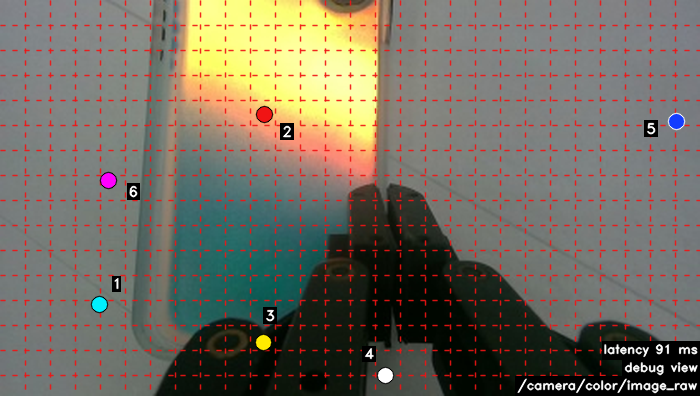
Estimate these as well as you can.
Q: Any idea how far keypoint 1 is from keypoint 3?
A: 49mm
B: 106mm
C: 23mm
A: B
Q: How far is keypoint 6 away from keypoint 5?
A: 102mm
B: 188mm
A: B
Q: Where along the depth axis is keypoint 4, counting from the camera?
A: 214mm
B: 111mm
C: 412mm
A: B
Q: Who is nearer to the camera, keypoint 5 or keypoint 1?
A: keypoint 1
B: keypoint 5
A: B
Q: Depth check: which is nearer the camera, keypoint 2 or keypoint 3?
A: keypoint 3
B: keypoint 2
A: A
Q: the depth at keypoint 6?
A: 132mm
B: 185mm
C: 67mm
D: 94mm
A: A
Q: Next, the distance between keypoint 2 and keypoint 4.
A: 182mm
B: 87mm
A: B
